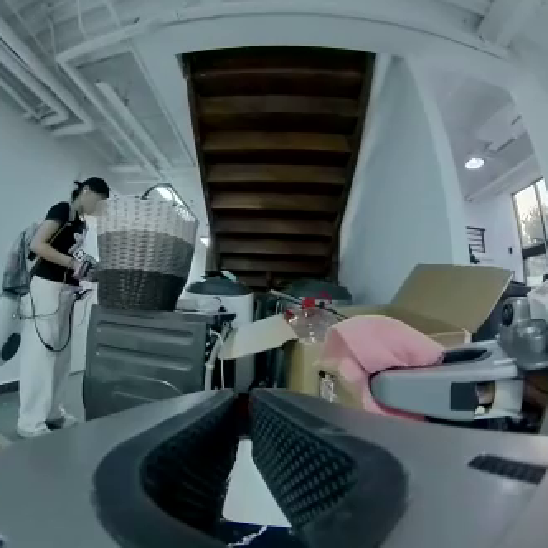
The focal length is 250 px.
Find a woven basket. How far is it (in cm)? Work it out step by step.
Location: (146, 236)
Opposite edges: (143, 310), (149, 198)
Size in pixels = sqrt((149 - 143)^2 + (310 - 198)^2) = 112 px
Actual size: about 40.7 cm
Depth = focal length * actual size / size in pixels = 250 * 40.7 / 112 = 90.8 cm
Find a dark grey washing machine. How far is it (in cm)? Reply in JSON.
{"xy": [146, 357], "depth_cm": 86.2}
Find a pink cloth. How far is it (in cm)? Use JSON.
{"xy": [365, 345], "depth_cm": 17.4}
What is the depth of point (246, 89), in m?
1.535
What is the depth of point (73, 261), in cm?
115.5
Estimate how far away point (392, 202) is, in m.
1.454
